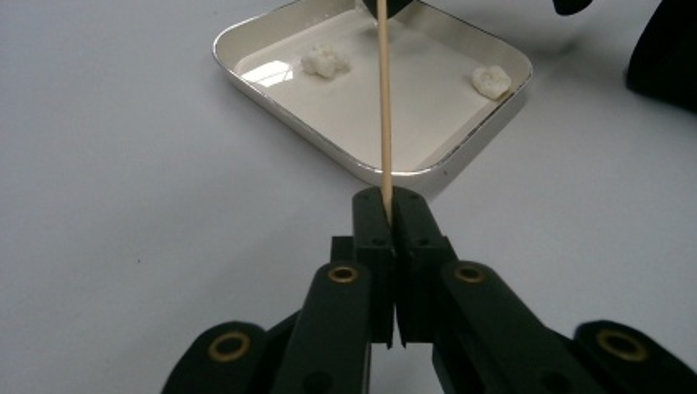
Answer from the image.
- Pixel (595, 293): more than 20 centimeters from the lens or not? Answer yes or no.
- no
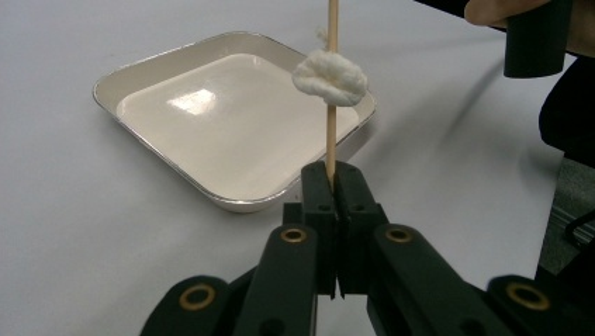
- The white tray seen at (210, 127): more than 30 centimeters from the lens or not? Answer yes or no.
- no
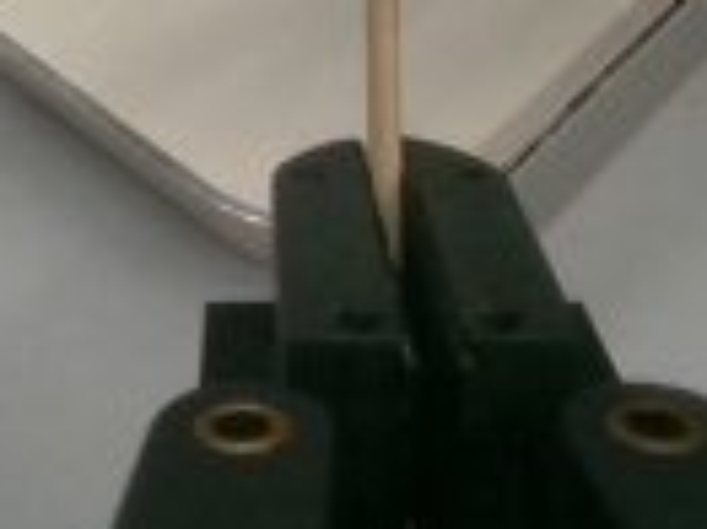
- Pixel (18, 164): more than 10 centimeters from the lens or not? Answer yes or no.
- yes
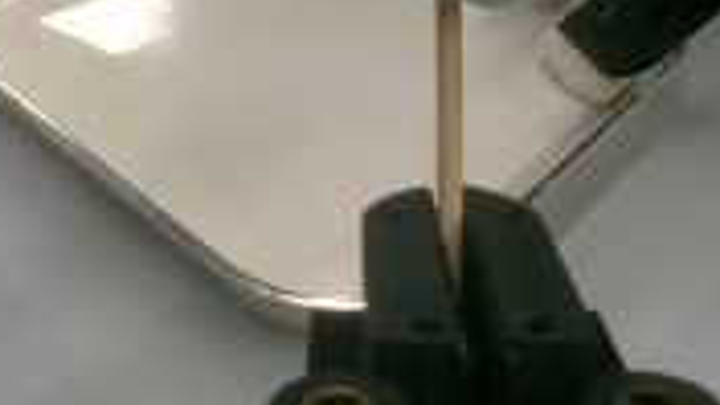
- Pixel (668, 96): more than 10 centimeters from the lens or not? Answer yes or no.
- yes
